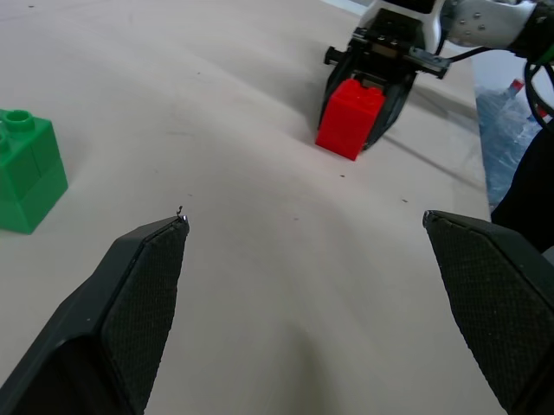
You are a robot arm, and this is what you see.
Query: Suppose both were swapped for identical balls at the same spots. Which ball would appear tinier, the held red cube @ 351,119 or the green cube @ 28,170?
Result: the held red cube
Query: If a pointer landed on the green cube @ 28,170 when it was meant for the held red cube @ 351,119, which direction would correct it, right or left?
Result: right
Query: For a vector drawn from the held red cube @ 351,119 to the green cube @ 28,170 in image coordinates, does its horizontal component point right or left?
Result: left
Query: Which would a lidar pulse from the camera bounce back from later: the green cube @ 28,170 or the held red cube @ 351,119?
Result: the held red cube
